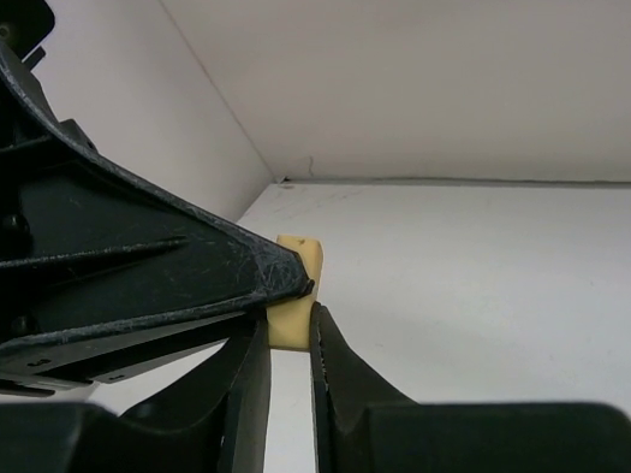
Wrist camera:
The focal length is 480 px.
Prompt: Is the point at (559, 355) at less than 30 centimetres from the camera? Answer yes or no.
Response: no

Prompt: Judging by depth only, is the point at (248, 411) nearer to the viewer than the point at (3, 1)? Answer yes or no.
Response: yes

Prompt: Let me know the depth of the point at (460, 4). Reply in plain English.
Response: The camera is separated from the point at (460, 4) by 51.8 centimetres.

